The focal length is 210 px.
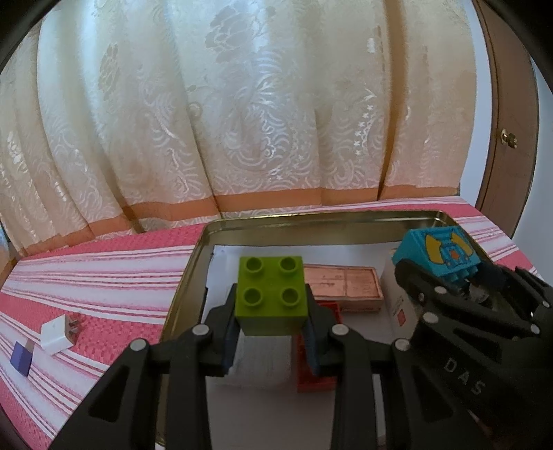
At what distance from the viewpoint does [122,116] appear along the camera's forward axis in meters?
0.20

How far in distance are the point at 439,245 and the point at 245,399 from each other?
16.4cm

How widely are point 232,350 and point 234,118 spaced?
0.25 metres

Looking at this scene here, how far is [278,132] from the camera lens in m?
0.24

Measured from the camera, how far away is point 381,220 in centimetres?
21.3

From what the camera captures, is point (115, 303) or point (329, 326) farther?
point (115, 303)

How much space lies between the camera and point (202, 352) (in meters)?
0.07

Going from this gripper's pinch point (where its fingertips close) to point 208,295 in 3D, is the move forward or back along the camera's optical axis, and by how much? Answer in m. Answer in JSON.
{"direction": "forward", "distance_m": 0.056}

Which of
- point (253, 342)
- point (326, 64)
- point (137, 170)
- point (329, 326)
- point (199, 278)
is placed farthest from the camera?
point (137, 170)

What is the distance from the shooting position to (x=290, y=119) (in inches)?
9.04

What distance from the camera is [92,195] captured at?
0.23m

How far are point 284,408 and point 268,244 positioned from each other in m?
0.16

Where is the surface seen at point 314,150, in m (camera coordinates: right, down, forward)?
(0.059, -0.115, 0.263)

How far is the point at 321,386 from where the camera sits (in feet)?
0.33

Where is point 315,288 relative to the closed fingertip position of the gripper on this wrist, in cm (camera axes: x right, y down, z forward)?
(3.7, 0.7, 3.5)

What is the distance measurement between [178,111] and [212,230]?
0.15m

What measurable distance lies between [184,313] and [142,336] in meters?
0.07

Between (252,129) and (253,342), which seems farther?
(252,129)

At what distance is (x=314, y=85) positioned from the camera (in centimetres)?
21.6

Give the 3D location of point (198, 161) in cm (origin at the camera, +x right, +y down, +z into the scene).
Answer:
(-9.5, -9.9, 25.5)

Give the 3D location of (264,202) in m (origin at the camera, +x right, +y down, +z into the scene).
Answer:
(-0.009, -0.051, 0.309)

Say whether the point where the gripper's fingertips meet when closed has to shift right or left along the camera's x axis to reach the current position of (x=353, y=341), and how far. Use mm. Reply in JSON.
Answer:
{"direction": "right", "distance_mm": 31}

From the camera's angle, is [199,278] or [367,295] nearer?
[367,295]

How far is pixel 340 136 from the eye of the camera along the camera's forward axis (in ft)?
0.86

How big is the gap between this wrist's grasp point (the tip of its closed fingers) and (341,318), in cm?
7.0

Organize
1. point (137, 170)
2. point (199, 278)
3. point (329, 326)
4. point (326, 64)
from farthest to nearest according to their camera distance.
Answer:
point (137, 170) → point (326, 64) → point (199, 278) → point (329, 326)

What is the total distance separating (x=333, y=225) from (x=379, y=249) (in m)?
0.06
